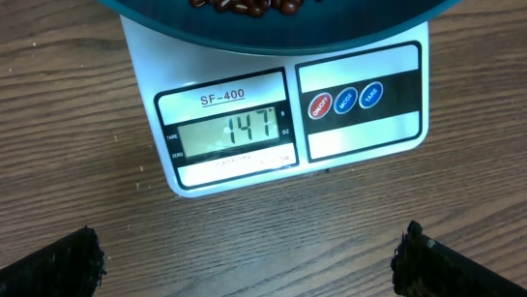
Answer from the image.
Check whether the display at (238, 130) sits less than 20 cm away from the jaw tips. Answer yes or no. yes
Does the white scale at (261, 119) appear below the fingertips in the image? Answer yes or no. no
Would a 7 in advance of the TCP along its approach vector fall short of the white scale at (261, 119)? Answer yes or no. no
